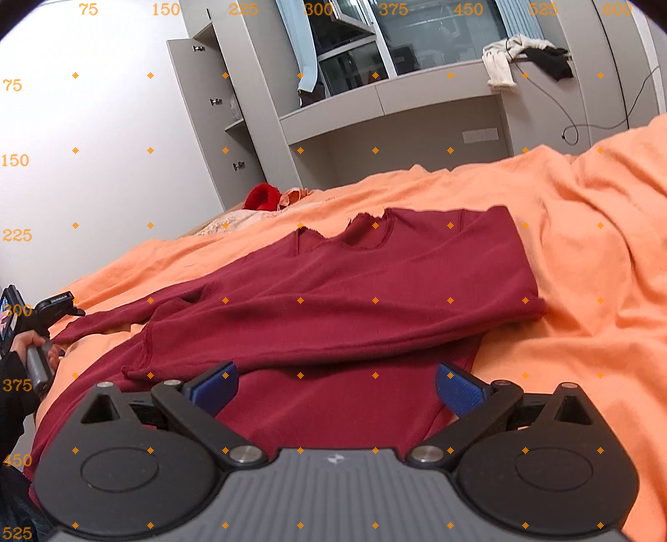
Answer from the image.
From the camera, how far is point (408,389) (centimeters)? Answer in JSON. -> {"value_cm": 16.6}
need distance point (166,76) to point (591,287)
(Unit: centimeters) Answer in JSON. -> {"value_cm": 239.7}
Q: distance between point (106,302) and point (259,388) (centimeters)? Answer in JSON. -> {"value_cm": 61.9}
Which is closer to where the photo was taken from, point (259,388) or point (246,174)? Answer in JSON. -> {"value": "point (259,388)"}
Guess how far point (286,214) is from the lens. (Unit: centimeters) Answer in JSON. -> {"value_cm": 61.2}
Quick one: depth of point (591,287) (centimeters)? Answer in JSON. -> {"value_cm": 18.3}
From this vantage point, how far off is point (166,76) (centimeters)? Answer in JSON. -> {"value_cm": 148.2}
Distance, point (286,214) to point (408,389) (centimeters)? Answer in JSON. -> {"value_cm": 51.6}
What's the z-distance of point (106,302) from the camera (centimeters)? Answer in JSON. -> {"value_cm": 56.8}
